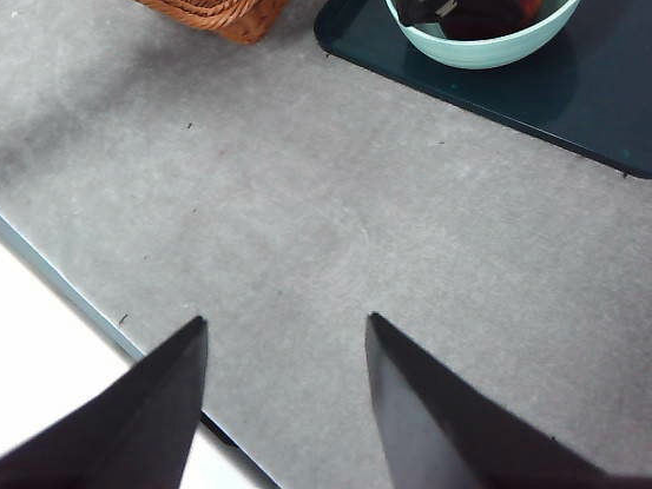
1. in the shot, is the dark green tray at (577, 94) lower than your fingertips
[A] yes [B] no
B
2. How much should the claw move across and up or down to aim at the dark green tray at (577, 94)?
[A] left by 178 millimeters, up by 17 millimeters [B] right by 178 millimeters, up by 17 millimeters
B
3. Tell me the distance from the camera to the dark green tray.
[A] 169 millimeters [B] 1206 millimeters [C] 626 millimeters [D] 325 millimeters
D
